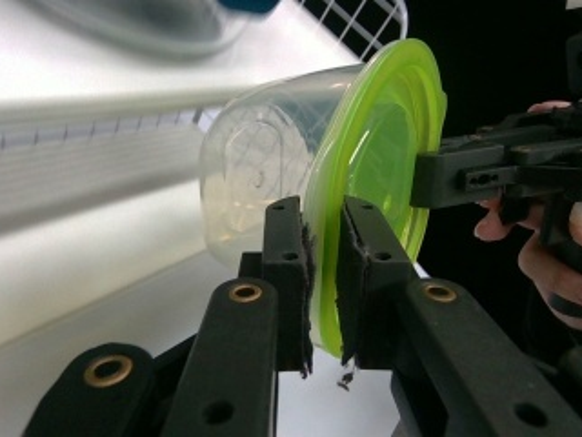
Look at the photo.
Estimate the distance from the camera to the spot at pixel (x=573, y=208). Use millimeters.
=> 185 mm.
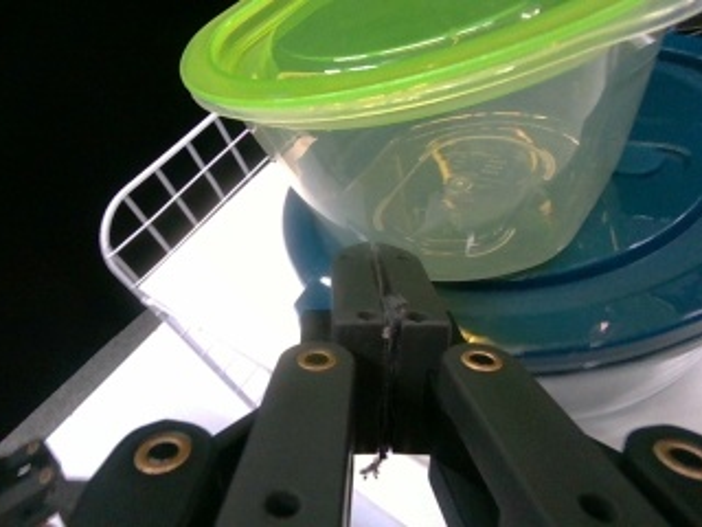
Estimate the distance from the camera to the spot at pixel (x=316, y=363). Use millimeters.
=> 71 mm.
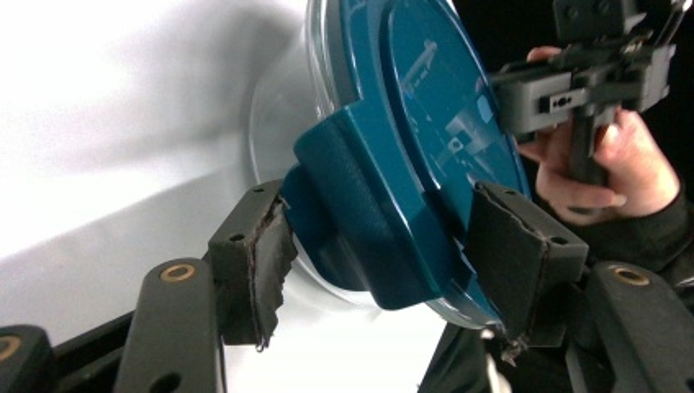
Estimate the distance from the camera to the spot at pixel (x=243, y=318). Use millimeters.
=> 70 mm.
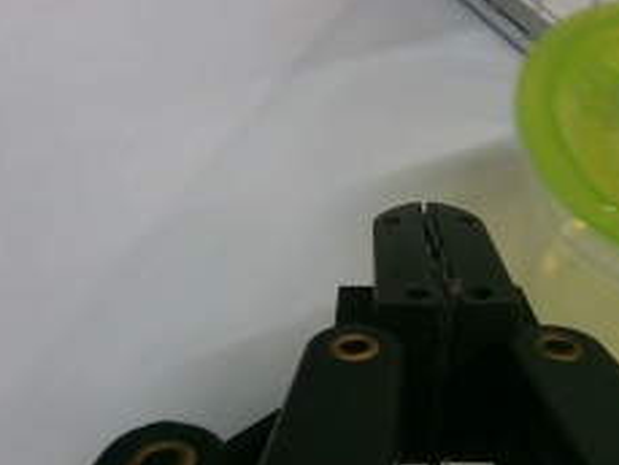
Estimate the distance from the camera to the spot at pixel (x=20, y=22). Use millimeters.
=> 240 mm.
